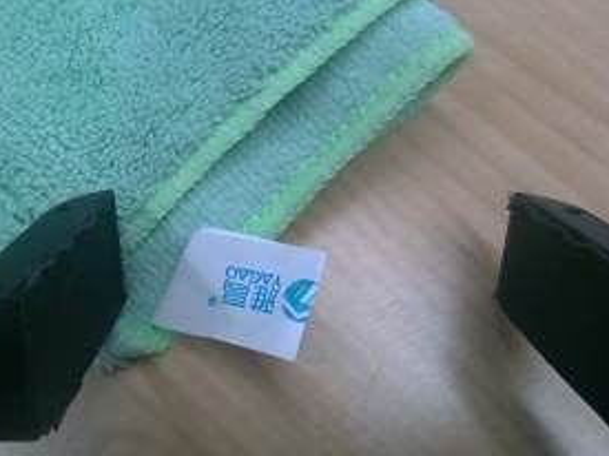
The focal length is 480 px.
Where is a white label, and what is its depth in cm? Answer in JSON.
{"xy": [240, 297], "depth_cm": 8.9}
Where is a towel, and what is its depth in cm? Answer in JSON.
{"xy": [173, 65], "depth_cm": 9.3}
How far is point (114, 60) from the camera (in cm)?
9.7
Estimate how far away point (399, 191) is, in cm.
11.2
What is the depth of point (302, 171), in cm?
9.0
